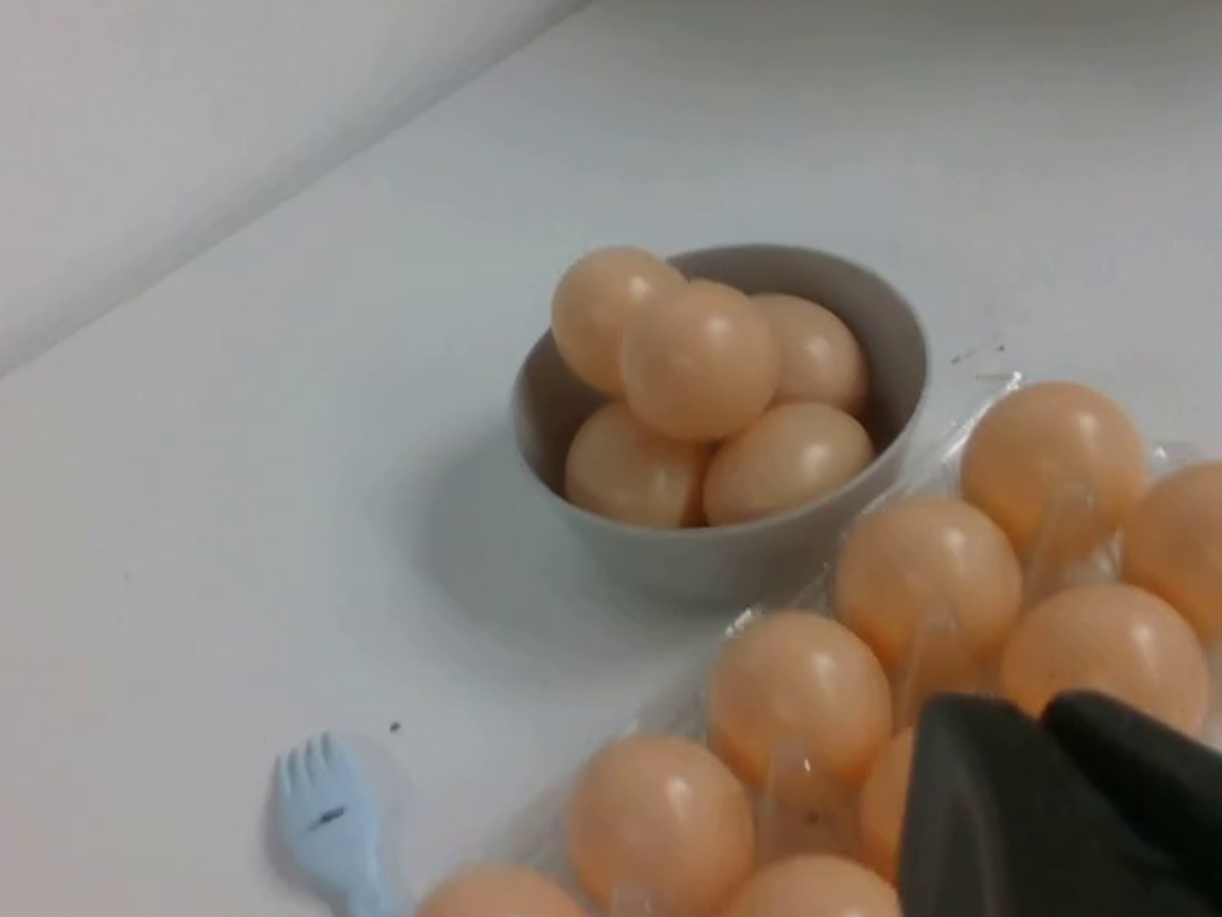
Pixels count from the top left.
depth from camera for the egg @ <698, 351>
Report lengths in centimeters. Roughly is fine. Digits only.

37

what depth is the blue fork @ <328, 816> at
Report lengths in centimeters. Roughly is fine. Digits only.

39

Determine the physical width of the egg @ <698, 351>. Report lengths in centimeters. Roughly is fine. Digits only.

4

